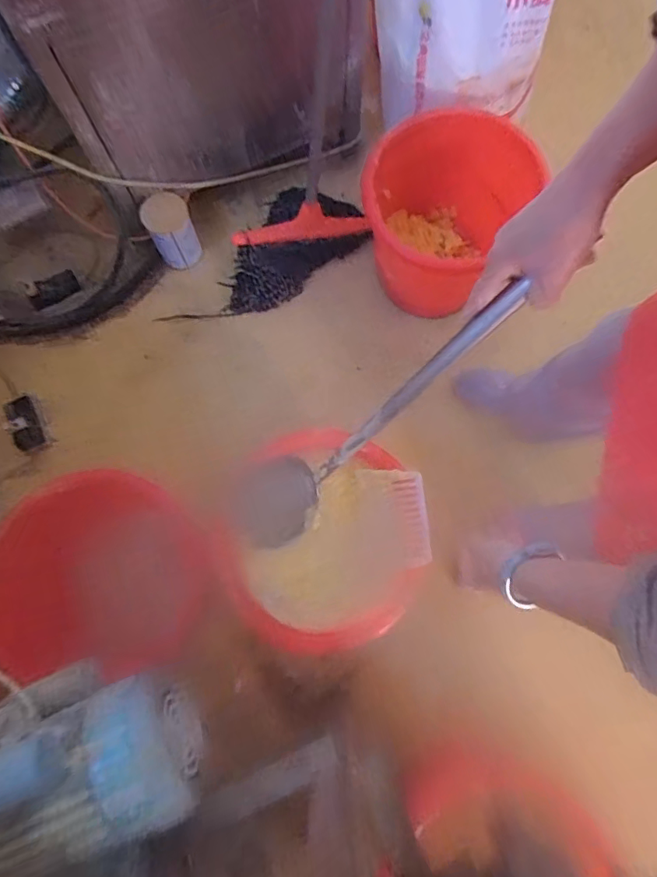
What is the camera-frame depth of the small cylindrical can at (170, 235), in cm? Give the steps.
Opposite edges: (153, 194), (194, 265)
True size across the view ~ 19.0 cm
Size in the image = sqrt((194 - 153)**2 + (265 - 194)**2) = 82 px
Focal length ~ 530 px
Depth = focal length * true size / size in the image = 530 * 19.0 / 82 = 122.8 cm
